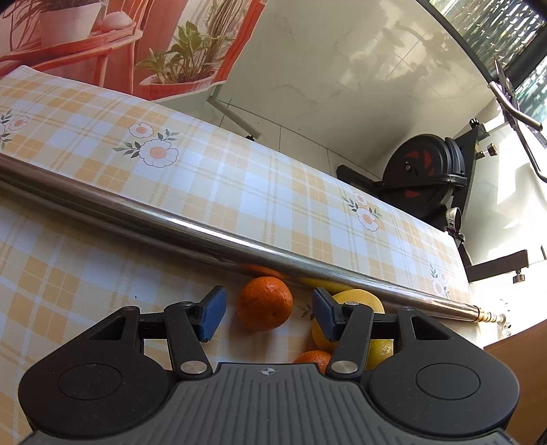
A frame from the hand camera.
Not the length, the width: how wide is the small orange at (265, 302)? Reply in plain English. I'd say 0.038 m.
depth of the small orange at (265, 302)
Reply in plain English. It's roughly 0.163 m from the lens.
